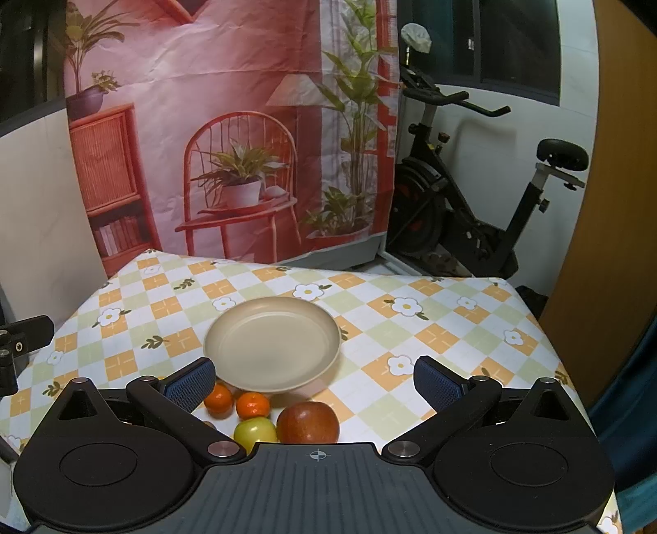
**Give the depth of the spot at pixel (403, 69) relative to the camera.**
1082mm

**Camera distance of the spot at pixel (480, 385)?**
82mm

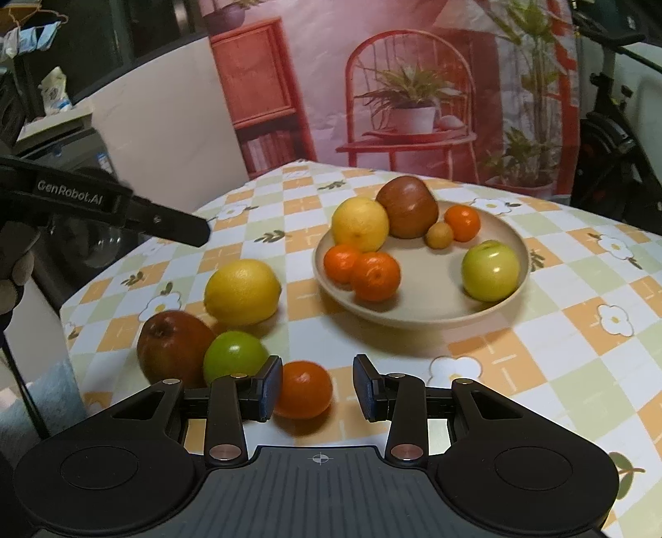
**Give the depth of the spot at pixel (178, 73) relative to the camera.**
877mm

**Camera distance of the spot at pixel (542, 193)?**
909mm

